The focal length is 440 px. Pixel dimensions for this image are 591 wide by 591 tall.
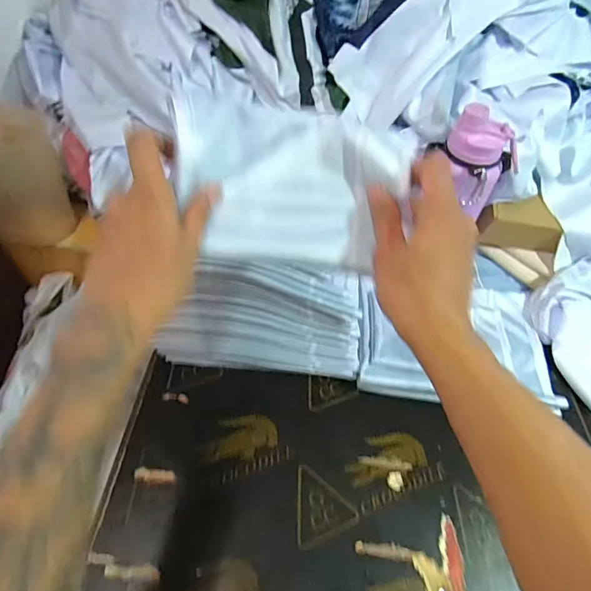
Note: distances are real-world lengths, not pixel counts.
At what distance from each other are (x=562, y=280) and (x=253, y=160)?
1.886 ft

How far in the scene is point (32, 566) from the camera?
0.210 meters

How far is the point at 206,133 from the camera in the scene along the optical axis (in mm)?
332

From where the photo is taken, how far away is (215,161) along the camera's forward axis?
345 mm

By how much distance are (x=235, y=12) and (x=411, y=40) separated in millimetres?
267

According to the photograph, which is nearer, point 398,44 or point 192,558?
point 192,558

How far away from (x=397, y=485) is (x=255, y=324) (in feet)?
0.898

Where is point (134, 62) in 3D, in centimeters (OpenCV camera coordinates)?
(-24.4, -35.3, 67.3)

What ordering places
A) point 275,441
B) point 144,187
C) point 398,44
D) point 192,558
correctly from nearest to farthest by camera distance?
1. point 144,187
2. point 192,558
3. point 275,441
4. point 398,44

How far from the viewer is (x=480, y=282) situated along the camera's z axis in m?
0.769

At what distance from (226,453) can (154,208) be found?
0.378m

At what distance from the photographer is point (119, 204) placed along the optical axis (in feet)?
0.954

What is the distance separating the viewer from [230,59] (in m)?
0.699

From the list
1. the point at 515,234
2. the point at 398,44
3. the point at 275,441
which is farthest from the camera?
the point at 515,234

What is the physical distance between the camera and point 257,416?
0.603 metres

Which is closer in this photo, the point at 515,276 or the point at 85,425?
the point at 85,425

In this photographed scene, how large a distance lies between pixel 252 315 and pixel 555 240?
500 mm

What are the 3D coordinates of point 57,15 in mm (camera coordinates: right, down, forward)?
(-391, -460, 731)

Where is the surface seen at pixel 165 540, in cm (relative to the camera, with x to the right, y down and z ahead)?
(-14.6, 27.6, 50.0)

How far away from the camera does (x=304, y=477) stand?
1.827 ft

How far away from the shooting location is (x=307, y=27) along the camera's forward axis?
676 millimetres

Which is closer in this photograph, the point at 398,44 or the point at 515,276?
the point at 398,44

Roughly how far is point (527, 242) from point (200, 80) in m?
0.593
